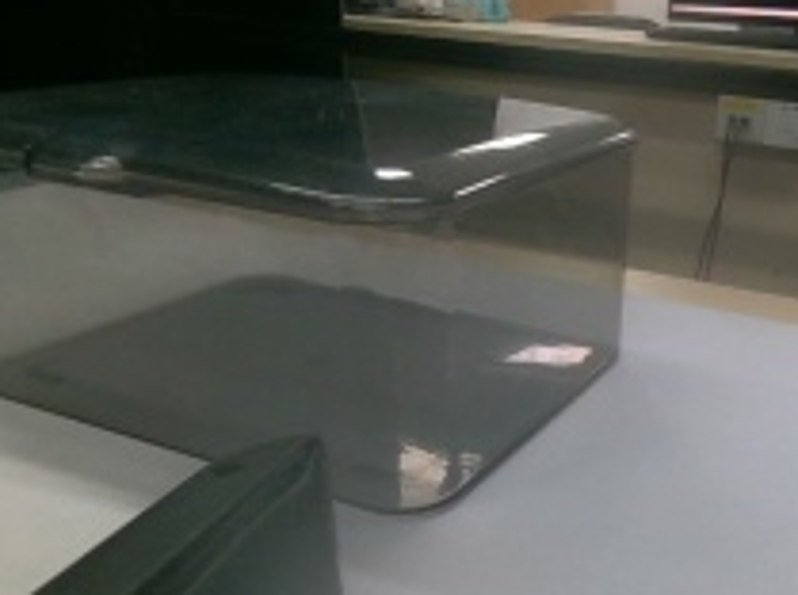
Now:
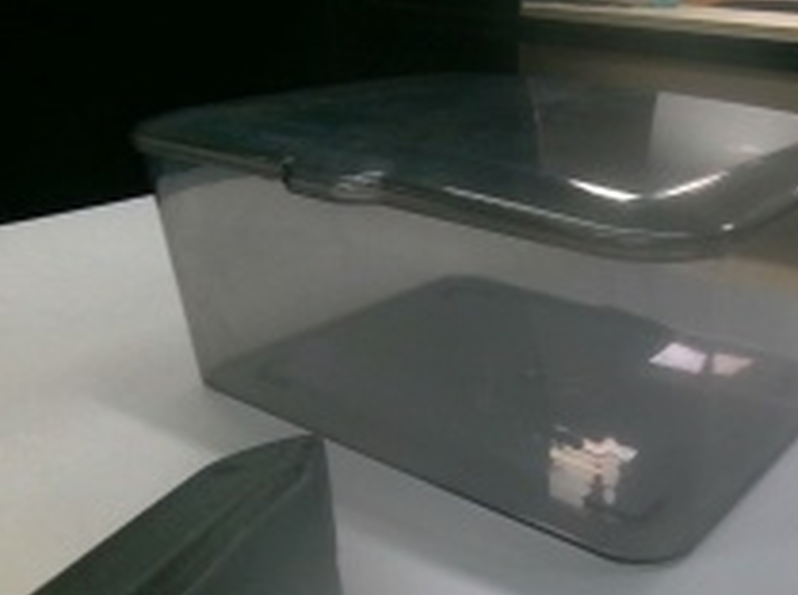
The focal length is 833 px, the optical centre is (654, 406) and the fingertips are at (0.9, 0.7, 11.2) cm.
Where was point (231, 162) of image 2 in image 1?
out of view
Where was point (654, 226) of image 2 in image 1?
[389, 194]
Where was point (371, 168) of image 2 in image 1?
[115, 152]
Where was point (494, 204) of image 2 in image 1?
[235, 180]
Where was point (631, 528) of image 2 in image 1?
[396, 481]
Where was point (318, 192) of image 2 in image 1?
[64, 176]
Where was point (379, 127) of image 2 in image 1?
[133, 117]
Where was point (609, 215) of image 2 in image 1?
[347, 186]
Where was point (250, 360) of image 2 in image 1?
[19, 361]
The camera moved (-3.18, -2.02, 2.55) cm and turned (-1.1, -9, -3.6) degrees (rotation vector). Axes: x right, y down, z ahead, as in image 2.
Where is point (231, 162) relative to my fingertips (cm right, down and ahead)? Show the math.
Same point in image 1: out of view, so can't triangulate
Depth by eye: about 26.3 cm
Right of the camera: about -13.5 cm
Down from the camera: about -7.8 cm
Offset = (right, down, depth) - fingertips = (-13.5, -7.8, 26.3) - (0.9, 0.7, 11.2) = (-14.4, -8.5, 15.1) cm
Between the fingers? no
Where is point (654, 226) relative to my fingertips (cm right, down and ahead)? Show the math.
Same point in image 1: (389, 194)
Lens distortion: small
Without the rotation = (389, 194) rotated by (1.1, 9, 3.6) degrees = (540, 173)
Parallax in x = 540 - 654 = -114 px
Pixels from centre = 540 - 654 = -114 px
Depth = (focal length * move right - pixels from centre * move ahead) / parallax = (833 * (-3.18) - (-114) * 2.55) / (-114) = (-2648.94 - (-290.7)) / (-114) = -2358.24 / (-114) = 20.7 cm
Right of the camera = (x - centre x) * depth / focal length = (654 - 654) * 20.7 / 833 = 0.0 cm
Down from the camera = (y - centre y) * depth / focal length = (226 - 406) * 20.7 / 833 = -4.5 cm
Offset = (right, down, depth) - fingertips = (0.0, -4.5, 20.7) - (0.9, 0.7, 11.2) = (-0.9, -5.2, 9.5) cm
Between the fingers? no
